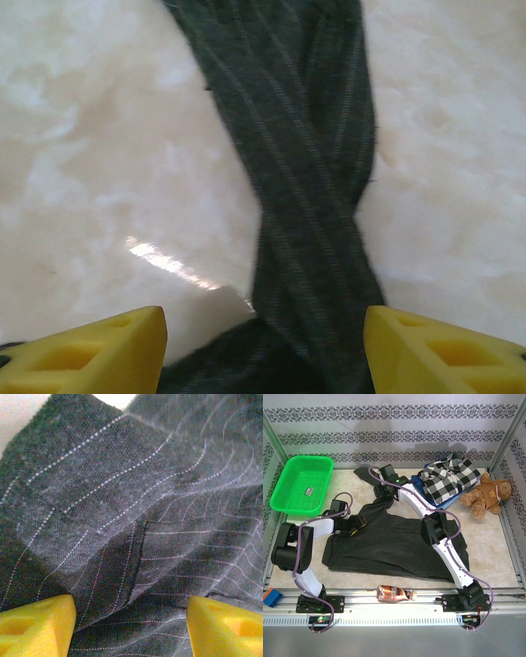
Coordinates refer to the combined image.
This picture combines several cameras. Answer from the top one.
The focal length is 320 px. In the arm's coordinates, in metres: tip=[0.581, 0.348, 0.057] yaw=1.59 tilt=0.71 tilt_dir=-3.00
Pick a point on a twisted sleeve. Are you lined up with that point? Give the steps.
Twisted sleeve: at (303, 181)
Going straight down, the gripper lands at: (273, 312)
Gap right in the image ≈ 0.013 m
Gap up in the image ≈ 0.051 m
Image right, in the arm's axes = (cos(yaw), sin(yaw)) = (cos(1.59), sin(1.59)) = (-0.019, 1.000)
Image up, in the arm's axes = (-sin(yaw), cos(yaw)) = (-1.000, -0.019)
Move = gap right × image right + gap up × image up = 0.013 × (-0.019, 1.000) + 0.051 × (-1.000, -0.019) = (-0.051, 0.012) m
Target = tip + move = (0.581, 0.348) + (-0.051, 0.012) = (0.530, 0.360) m
Distance to move = √((-0.051)² + 0.012²) = 0.052 m
Lined up (within 0.02 m)? 0.052 ≥ 0.02, so no
